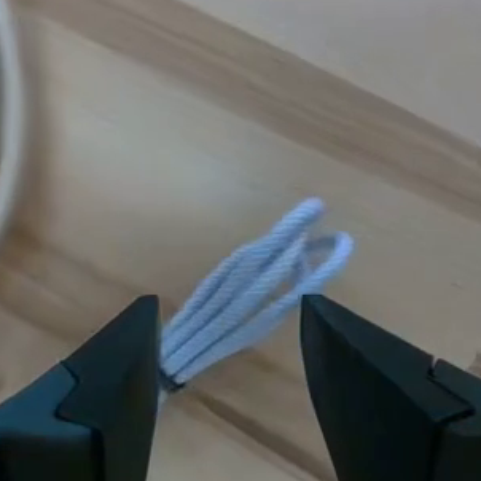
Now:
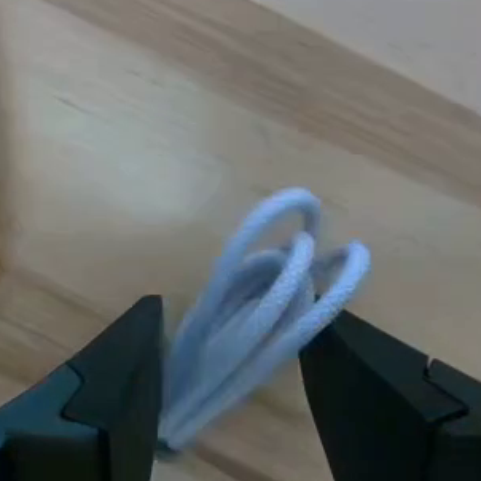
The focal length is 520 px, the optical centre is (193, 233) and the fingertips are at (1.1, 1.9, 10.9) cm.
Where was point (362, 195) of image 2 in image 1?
[336, 189]
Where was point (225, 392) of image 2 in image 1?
[217, 349]
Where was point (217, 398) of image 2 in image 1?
[211, 353]
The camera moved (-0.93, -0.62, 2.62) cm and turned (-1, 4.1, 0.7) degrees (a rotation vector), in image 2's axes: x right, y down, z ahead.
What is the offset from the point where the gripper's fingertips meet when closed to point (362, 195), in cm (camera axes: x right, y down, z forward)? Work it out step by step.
In image 1: (336, 189)
Lens distortion: small
Without the rotation = (336, 189) rotated by (1, -4.1, -0.7) degrees = (296, 179)
Parallax in x = 296 - 362 = -66 px
Pixels from centre = 296 - 193 = 103 px
Depth = (focal length × move right - pixels from centre × move ahead) / parallax = (520 × (-0.93) - 103 × 2.62) / (-66) = (-483.6 - 269.86) / (-66) = -753.46 / (-66) = 11.4 cm
Right of the camera = (x - centre x) × depth / focal length = (362 - 193) × 11.4 / 520 = 3.7 cm
Down from the camera = (y - centre y) × depth / focal length = (195 - 233) × 11.4 / 520 = -0.8 cm
Offset = (right, down, depth) - fingertips = (3.7, -0.8, 11.4) - (1.1, 1.9, 10.9) = (2.6, -2.7, 0.5) cm
If I closed now, would that point be between the fingertips? no
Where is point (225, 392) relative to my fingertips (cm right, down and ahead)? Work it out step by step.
In image 1: (217, 349)
Lens distortion: small
Without the rotation = (217, 349) rotated by (1, -4.1, -0.7) degrees = (181, 339)
Parallax in y = 339 - 392 = -53 px
Pixels from centre = 339 - 233 = 106 px
Depth = (focal length × move down - pixels from centre × move ahead) / parallax = (520 × (-0.62) - 106 × 2.62) / (-53) = (-322.4 - 277.72) / (-53) = -600.12 / (-53) = 11.3 cm
Right of the camera = (x - centre x) × depth / focal length = (225 - 193) × 11.3 / 520 = 0.7 cm
Down from the camera = (y - centre y) × depth / focal length = (392 - 233) × 11.3 / 520 = 3.5 cm
Offset = (right, down, depth) - fingertips = (0.7, 3.5, 11.3) - (1.1, 1.9, 10.9) = (-0.4, 1.6, 0.4) cm
If I closed now, would that point be between the fingertips? maybe
